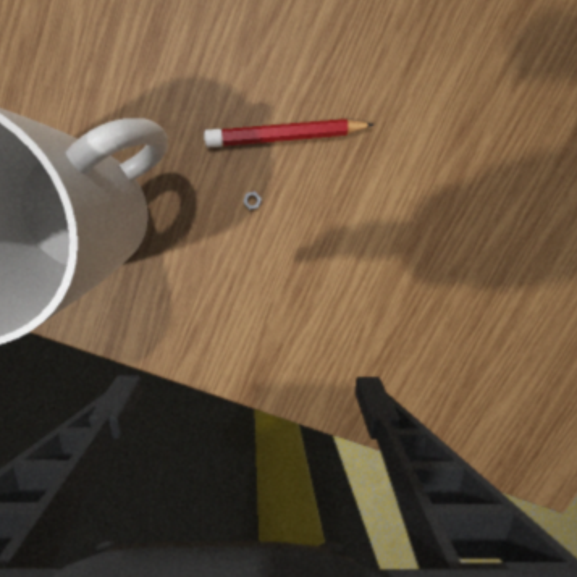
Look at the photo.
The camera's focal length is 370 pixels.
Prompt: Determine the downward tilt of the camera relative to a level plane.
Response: 74 deg

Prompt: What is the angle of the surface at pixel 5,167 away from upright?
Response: 4 deg

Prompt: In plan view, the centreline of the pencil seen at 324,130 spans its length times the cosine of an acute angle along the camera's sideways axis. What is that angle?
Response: 4 deg

